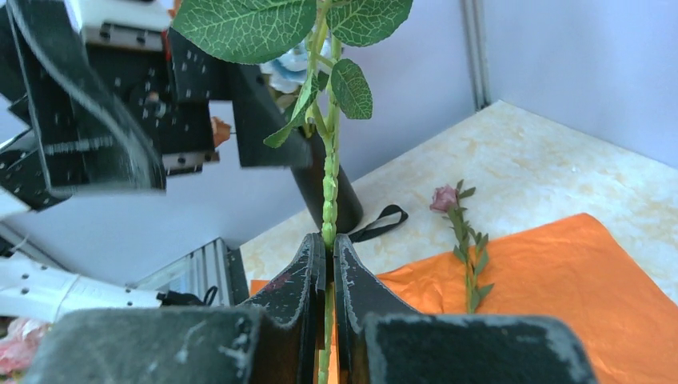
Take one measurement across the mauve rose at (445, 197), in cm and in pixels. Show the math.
Real span ~ 4.7 cm
Edge pixels: (441, 212), (450, 186)
Span in pixels = sqrt((450 - 441)**2 + (212 - 186)**2) = 28 px
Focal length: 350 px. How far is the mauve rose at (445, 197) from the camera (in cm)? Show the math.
Distance = focal length * real span / span in pixels = 350 * 4.7 / 28 = 58.8 cm
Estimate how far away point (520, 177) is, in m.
0.629
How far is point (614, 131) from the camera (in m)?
0.596
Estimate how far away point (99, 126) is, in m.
0.166
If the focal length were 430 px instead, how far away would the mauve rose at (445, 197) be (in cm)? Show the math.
Distance = focal length * real span / span in pixels = 430 * 4.7 / 28 = 72.2 cm
